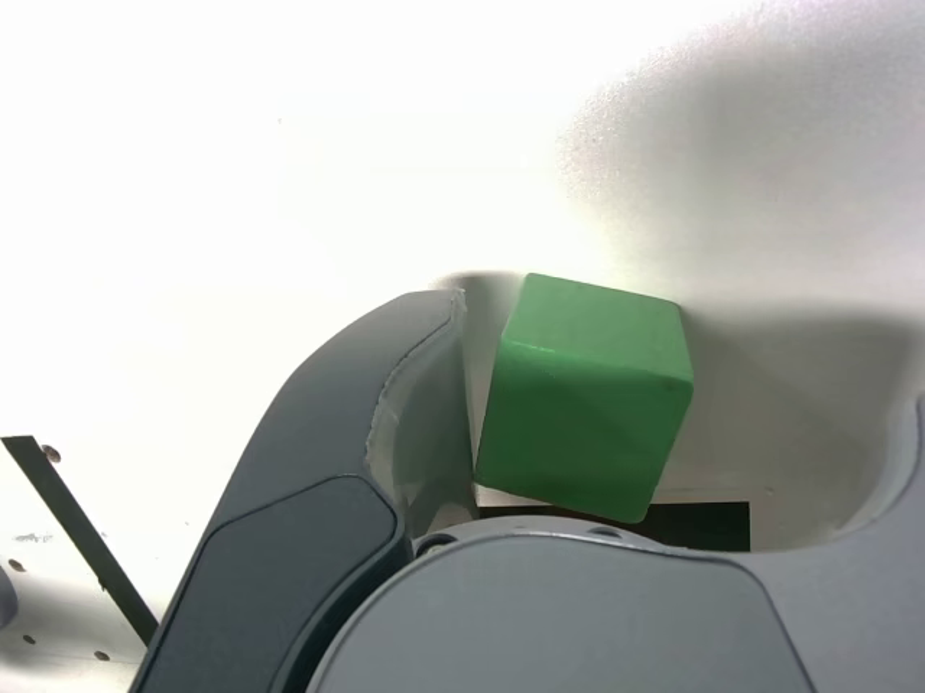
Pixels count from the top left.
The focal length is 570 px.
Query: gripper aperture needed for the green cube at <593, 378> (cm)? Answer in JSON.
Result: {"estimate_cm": 3.9}
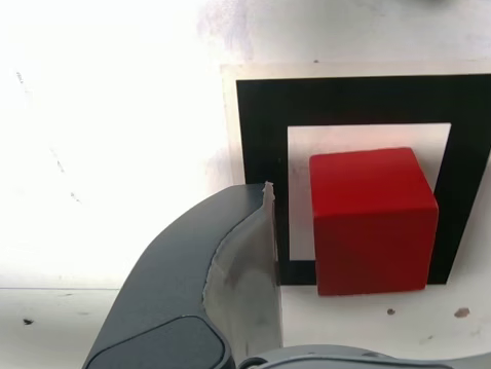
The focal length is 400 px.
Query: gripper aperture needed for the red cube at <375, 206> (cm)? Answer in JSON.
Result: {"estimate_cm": 4.0}
